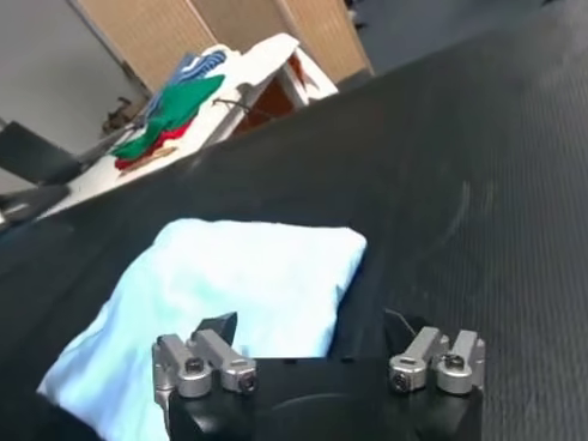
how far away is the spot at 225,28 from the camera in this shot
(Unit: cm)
219.4 cm
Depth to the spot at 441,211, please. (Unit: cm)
27.1 cm
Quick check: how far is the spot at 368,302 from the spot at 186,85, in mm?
941 mm
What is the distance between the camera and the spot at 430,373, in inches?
6.2 in
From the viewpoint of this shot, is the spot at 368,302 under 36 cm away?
Yep
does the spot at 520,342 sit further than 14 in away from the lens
Nope
